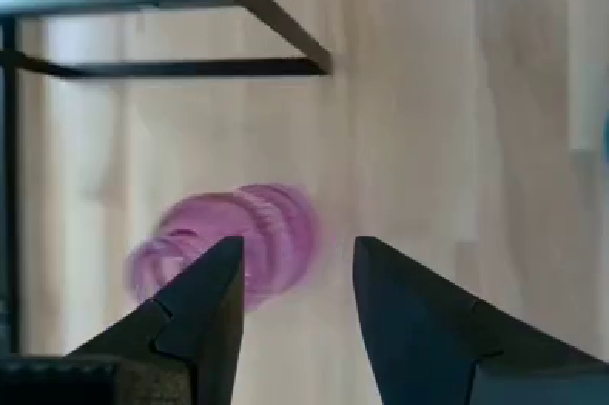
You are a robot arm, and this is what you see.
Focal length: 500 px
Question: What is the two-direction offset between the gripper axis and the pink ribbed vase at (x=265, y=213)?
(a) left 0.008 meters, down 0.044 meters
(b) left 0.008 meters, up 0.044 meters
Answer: a

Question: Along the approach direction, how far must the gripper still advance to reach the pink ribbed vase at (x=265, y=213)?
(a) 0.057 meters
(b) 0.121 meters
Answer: b

